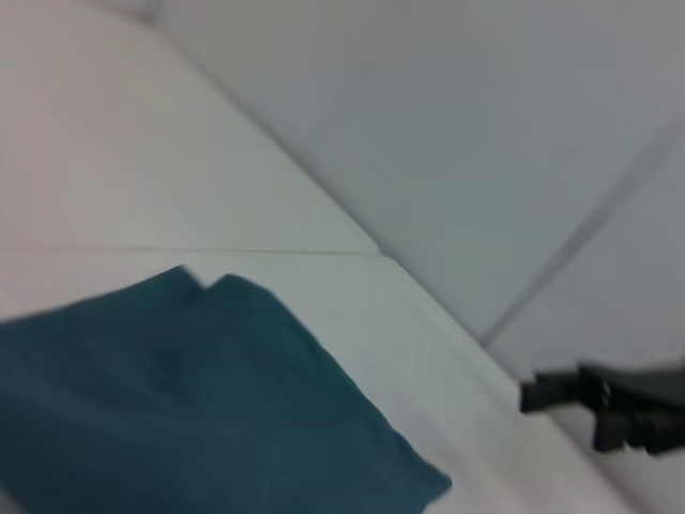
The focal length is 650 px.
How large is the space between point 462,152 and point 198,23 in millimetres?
512

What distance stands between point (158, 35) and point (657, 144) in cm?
78.3

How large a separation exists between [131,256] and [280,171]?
0.437 m

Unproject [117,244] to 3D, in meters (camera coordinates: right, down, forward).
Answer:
(-0.169, -0.013, 0.507)

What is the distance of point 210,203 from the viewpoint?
2.229ft

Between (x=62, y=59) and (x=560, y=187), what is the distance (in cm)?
61.3

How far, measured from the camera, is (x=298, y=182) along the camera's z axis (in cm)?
93.4

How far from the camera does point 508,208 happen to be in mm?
857

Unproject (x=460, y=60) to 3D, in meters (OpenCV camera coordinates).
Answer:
(0.168, -0.270, 0.880)

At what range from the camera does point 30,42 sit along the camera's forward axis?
28.78 inches

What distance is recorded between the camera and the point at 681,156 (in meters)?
0.760

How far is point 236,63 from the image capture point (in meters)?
1.060

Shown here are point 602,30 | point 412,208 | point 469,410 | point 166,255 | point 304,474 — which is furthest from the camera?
point 412,208

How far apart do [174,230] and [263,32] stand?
55.6 cm

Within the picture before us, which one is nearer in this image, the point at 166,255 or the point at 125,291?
the point at 125,291

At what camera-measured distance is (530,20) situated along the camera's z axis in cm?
83.4

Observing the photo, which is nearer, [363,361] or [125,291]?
[125,291]

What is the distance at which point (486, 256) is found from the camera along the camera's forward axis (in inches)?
34.41

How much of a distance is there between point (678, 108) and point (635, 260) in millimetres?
182

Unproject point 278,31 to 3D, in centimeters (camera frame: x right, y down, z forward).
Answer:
(-8.8, -35.7, 101.6)

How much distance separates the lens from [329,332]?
616mm

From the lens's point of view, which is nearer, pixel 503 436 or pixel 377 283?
pixel 503 436

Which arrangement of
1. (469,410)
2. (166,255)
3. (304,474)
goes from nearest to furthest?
1. (304,474)
2. (166,255)
3. (469,410)
